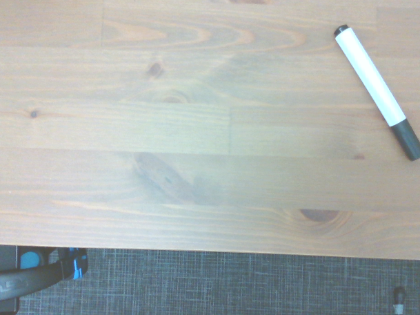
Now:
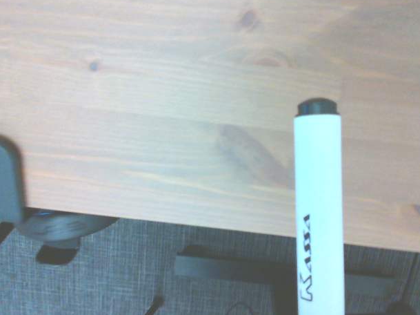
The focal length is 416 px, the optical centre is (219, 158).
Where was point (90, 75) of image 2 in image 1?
[30, 121]
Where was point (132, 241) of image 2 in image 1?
out of view
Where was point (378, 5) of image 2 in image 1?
[247, 54]
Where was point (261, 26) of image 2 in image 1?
[163, 74]
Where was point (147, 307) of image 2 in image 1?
out of view
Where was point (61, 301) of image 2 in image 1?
out of view
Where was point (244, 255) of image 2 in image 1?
out of view
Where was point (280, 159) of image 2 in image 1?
[188, 178]
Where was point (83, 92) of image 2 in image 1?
[24, 133]
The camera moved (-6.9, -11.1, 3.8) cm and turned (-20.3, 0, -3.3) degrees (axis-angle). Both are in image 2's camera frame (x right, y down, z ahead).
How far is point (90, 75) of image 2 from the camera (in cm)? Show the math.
In image 1: (30, 121)
Lens distortion: small
With the camera's turn undone = (30, 121) rotated by (20.3, 0, 3.3) degrees = (17, -52)
Shift in y = -52 - 75 = -127 px
Pixels from centre = -52 - 158 = -210 px
Depth = (focal length × move down - pixels from centre × move ahead) / shift = (416 × (-11.1) - (-210) × 3.8) / (-127) = (-4617.6 - (-798)) / (-127) = -3819.6 / (-127) = 30.1 cm
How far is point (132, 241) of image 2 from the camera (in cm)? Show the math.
In image 1: out of view, so can't triangulate
Estimated depth ≈ 105.1 cm
